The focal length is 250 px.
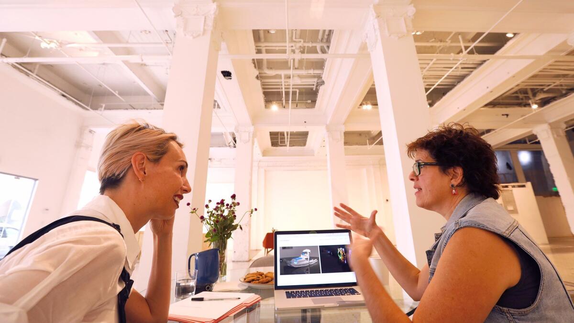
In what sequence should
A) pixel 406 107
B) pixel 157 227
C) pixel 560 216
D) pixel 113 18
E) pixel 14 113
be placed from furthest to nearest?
1. pixel 560 216
2. pixel 14 113
3. pixel 113 18
4. pixel 406 107
5. pixel 157 227

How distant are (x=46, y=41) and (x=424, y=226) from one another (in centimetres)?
696

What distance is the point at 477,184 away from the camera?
100cm

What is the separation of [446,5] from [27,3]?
5.95 metres

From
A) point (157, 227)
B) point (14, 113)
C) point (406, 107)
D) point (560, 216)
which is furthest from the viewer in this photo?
point (560, 216)

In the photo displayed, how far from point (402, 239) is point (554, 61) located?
5.89 metres

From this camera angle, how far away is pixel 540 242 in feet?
27.7

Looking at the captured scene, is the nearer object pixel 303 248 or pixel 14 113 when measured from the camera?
pixel 303 248

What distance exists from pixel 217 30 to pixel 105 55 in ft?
10.3

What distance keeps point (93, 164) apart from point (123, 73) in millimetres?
4721

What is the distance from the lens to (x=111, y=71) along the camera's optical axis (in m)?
6.15

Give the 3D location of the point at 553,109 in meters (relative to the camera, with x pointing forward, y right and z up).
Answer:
(7.55, 8.15, 1.60)

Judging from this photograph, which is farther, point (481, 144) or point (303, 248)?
point (303, 248)

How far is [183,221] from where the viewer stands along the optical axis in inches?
101

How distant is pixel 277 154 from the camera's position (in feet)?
38.0

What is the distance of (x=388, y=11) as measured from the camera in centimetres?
340

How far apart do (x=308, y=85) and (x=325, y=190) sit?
245 inches

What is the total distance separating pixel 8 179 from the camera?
5.99 m

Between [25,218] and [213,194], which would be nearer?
[25,218]

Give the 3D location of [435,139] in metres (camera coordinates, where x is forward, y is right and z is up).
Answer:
(1.13, 0.68, 0.10)

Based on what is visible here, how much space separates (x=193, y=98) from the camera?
9.61 feet

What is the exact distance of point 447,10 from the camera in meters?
3.62

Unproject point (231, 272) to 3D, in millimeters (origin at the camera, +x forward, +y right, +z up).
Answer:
(2150, -482, -973)
